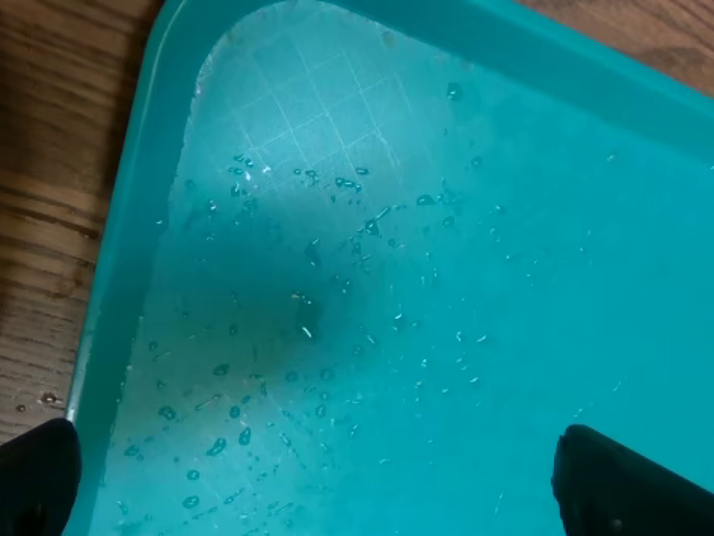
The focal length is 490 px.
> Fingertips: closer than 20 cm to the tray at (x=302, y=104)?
yes
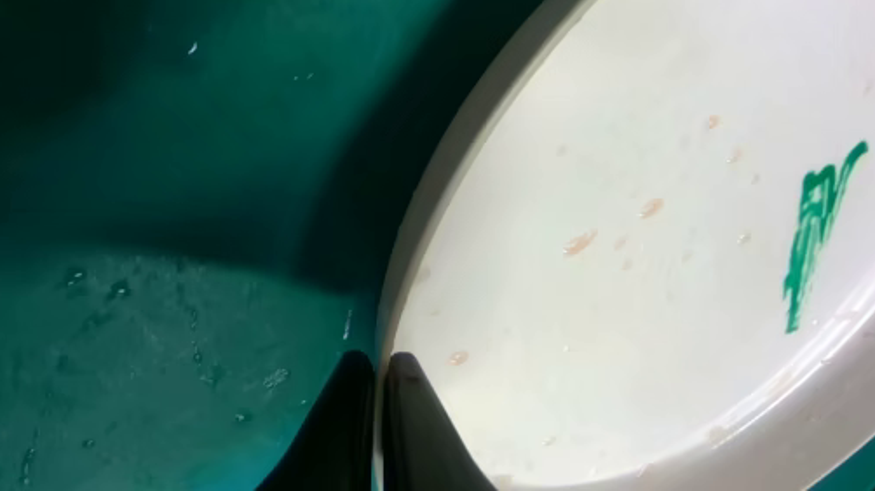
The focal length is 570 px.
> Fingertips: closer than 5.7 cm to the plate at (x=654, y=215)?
no
